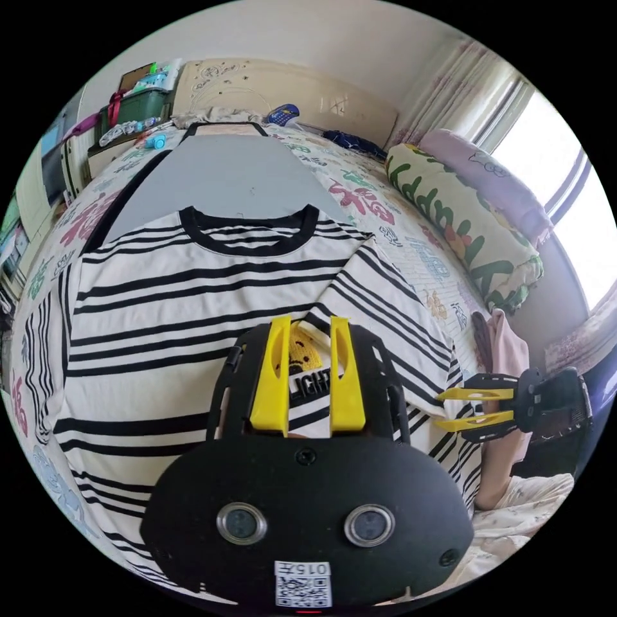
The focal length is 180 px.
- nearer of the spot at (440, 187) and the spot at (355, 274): the spot at (355, 274)
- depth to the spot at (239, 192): 0.374 metres
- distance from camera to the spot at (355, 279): 0.328 metres
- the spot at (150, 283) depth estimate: 0.201 metres
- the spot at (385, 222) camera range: 0.567 metres
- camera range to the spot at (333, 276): 0.314 metres
